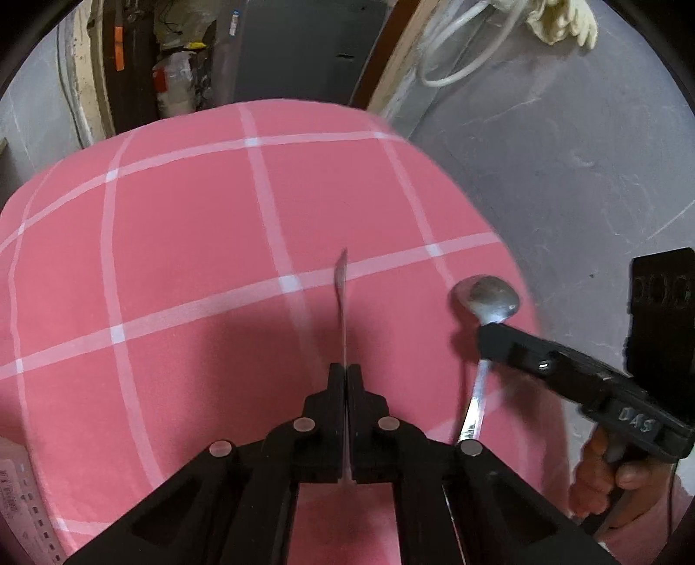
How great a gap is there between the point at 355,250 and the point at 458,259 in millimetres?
80

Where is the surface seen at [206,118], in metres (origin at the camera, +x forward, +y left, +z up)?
(0.156, 0.111, 0.148)

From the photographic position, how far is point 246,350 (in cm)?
12.6

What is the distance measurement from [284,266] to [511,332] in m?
0.127

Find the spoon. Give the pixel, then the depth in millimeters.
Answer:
(486, 298), 142 millimeters

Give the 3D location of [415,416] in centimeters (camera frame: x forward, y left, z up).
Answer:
(13.4, -4.0, -6.2)

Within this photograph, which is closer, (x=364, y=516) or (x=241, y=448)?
(x=241, y=448)

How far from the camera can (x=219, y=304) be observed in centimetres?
12.8

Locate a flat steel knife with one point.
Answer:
(342, 299)

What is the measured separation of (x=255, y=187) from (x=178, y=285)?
0.074m

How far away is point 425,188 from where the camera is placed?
0.191m

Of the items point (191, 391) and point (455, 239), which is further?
point (455, 239)

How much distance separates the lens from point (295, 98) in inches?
29.98

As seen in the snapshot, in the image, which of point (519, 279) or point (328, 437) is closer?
point (328, 437)

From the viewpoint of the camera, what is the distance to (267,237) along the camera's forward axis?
14.4cm

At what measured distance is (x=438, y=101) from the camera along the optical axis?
542mm

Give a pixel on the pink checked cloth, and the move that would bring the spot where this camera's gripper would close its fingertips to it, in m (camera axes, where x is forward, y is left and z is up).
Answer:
[182,243], offset (-0.003, 0.089, 0.068)

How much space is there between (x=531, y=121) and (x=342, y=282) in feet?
1.918

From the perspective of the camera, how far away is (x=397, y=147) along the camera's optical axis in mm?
192

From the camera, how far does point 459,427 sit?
13.4cm
